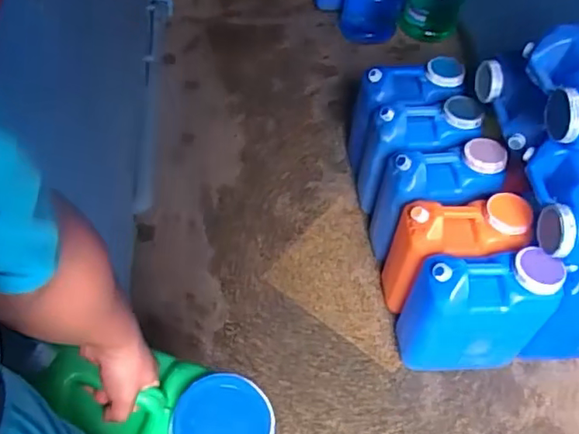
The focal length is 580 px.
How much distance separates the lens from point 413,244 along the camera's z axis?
1.511m

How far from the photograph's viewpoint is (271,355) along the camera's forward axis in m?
1.644

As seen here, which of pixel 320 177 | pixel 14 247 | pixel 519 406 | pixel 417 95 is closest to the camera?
pixel 14 247

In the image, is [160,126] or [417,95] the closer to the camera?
[417,95]

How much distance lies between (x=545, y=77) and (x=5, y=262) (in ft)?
4.716

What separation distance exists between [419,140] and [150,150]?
1014mm

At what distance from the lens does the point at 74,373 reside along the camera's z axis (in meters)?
0.681

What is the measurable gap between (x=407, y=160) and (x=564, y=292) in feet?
1.700

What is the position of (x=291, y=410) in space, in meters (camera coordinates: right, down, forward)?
(0.005, 0.523, 1.559)

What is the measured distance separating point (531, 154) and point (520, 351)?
535mm

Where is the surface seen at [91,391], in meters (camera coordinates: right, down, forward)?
(-0.233, 0.207, 0.681)

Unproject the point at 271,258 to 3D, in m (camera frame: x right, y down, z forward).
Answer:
(-0.058, 0.133, 1.844)

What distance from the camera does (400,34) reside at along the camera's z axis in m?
2.738

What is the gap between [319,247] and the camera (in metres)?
1.967

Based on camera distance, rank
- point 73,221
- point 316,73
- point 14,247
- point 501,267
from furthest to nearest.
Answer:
point 316,73, point 501,267, point 73,221, point 14,247

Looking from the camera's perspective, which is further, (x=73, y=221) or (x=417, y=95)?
(x=417, y=95)

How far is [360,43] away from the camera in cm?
283.8

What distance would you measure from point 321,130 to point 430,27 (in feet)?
2.947

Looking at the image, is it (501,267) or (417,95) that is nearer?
(501,267)

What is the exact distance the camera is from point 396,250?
5.457 feet

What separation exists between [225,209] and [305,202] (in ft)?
0.965

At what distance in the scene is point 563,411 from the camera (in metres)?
1.581

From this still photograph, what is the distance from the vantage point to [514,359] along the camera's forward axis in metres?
1.607
